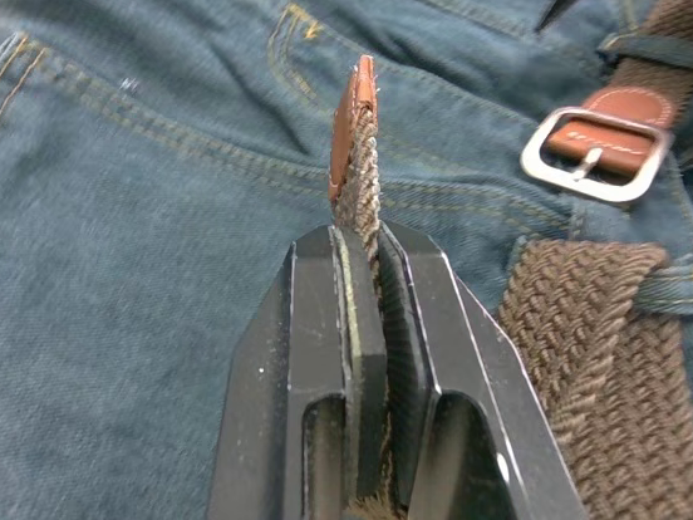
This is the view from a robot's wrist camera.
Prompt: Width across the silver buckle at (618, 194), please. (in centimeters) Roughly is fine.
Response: around 4 cm

